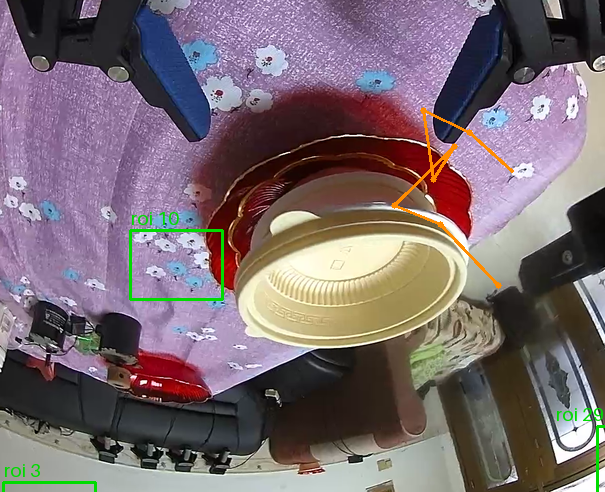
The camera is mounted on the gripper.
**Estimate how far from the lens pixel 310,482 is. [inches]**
63 inches

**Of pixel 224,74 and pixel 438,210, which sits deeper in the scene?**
pixel 438,210

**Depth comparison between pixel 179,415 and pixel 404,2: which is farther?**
pixel 179,415

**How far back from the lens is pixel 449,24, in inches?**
5 inches

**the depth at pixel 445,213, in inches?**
9 inches

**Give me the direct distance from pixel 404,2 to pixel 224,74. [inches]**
4 inches

